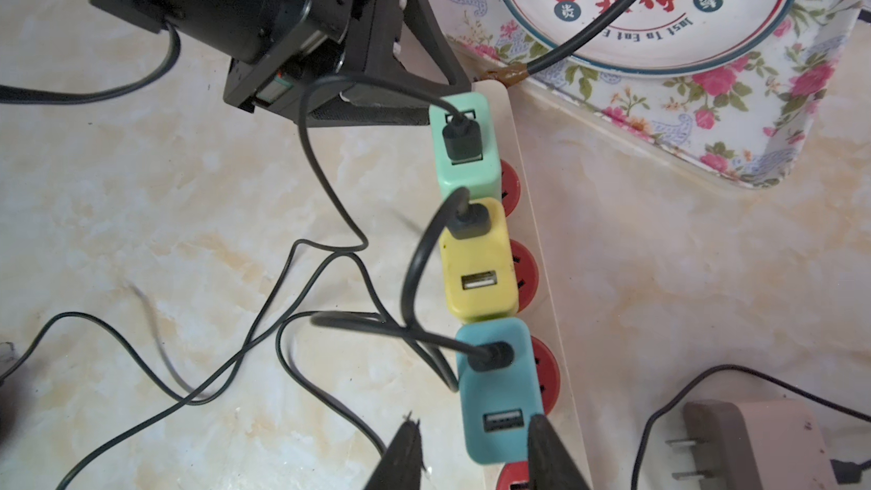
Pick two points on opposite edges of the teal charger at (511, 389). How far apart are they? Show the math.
Actual size ≈ 2.6 cm
Edges: (460, 395), (540, 387)
Size in pixels = √((540 − 460)² + (395 − 387)²) = 80 px
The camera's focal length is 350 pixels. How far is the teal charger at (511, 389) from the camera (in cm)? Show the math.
Depth = focal length × actual size / size in pixels = 350 × 2.6 / 80 = 11.4 cm
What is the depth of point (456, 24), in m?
0.261
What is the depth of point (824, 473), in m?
0.146
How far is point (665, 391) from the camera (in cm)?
18.3
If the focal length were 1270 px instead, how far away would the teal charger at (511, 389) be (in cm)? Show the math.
Depth = focal length × actual size / size in pixels = 1270 × 2.6 / 80 = 41.3 cm
